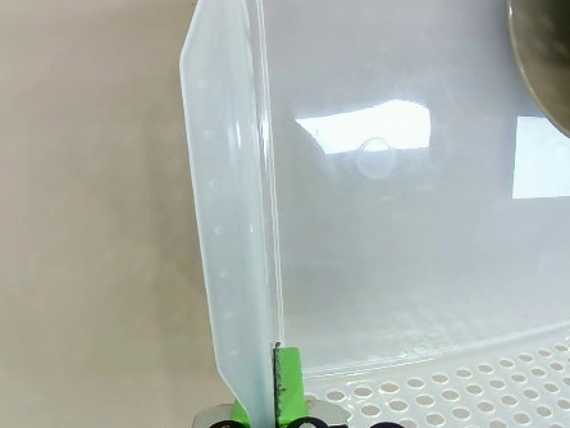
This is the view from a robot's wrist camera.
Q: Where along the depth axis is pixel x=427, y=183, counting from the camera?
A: Pixel x=427, y=183 sits about 0.198 m away.
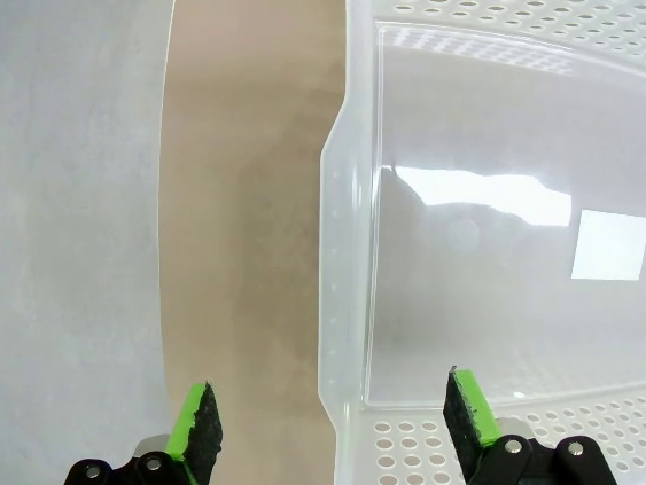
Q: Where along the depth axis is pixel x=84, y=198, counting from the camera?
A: Pixel x=84, y=198 sits about 0.192 m away.
